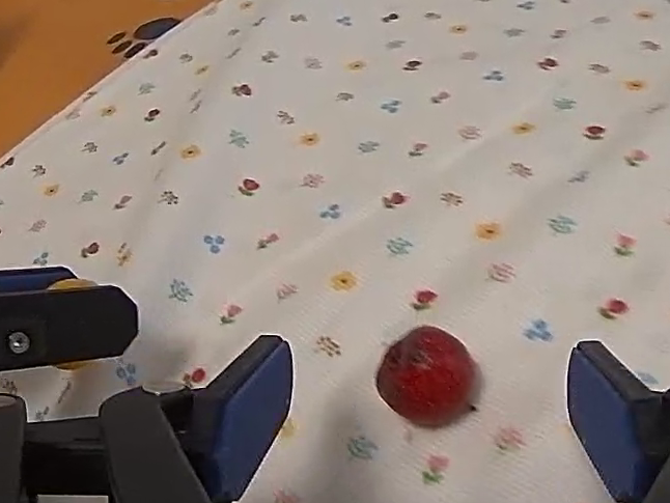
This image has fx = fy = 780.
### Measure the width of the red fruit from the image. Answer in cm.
Roughly 2.4 centimetres.

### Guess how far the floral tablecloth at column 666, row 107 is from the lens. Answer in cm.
Roughly 26.3 centimetres.

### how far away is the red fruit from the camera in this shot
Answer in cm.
18.3 centimetres, roughly.

